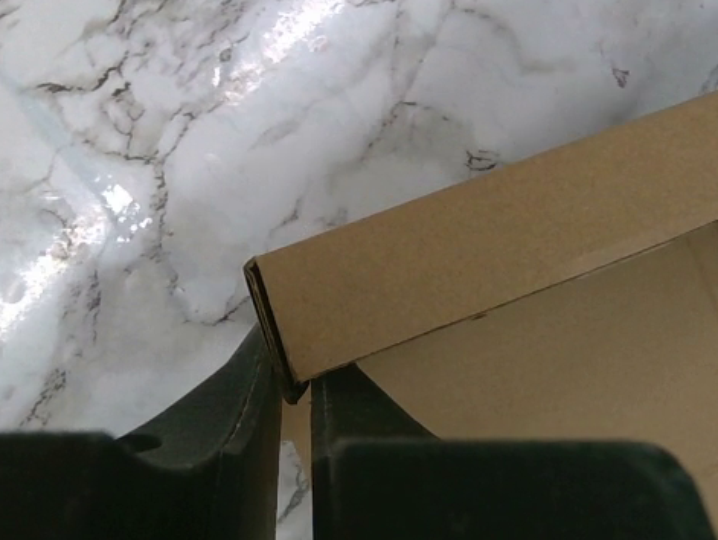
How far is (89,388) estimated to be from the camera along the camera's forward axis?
202 mm

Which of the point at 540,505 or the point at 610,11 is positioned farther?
the point at 610,11

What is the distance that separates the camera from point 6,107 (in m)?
0.186

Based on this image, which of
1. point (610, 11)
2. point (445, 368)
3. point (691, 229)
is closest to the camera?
point (691, 229)

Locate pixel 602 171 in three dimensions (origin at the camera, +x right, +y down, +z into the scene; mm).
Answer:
(41, -17, 103)

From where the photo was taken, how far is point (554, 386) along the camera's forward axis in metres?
0.191

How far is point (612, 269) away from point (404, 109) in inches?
3.57

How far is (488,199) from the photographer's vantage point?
104mm

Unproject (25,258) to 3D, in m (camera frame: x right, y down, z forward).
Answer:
(-0.112, -0.004, 0.192)

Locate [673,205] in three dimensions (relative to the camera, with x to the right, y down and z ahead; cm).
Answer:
(5.1, -1.1, 10.0)

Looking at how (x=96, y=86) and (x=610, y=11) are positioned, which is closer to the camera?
(x=96, y=86)

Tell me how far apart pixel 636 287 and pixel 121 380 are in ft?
0.576

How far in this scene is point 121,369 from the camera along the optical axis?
20.4cm

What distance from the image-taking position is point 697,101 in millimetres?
108

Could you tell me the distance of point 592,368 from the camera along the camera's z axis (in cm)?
19.3

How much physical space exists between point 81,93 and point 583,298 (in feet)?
0.583

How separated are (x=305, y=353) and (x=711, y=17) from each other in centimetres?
24.4

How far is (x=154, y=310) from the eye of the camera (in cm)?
20.5

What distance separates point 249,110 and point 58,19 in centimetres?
6.9

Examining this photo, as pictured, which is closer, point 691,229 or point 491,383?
point 691,229

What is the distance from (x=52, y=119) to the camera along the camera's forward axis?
0.624ft

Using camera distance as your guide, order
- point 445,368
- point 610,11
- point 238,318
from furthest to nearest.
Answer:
point 610,11 → point 238,318 → point 445,368

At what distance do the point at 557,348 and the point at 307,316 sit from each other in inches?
4.62
